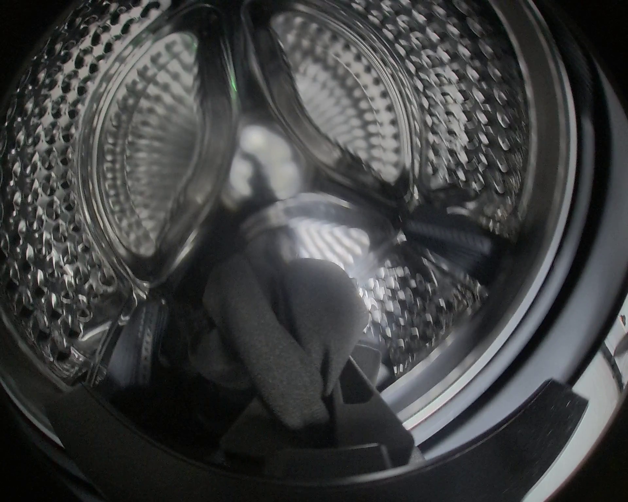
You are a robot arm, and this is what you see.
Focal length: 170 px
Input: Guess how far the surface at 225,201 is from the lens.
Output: That's 0.163 m.
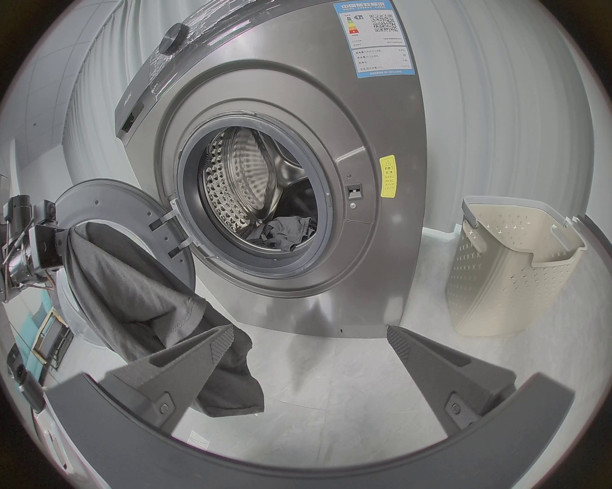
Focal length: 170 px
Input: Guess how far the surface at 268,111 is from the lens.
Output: That's 0.179 m.
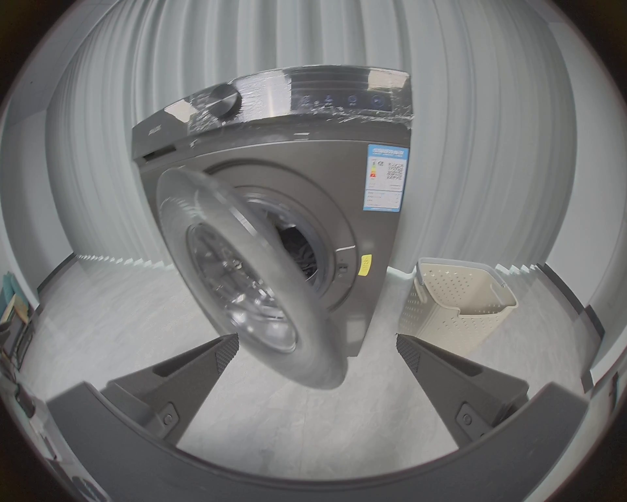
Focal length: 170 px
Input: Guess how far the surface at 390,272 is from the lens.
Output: That's 1.042 m.
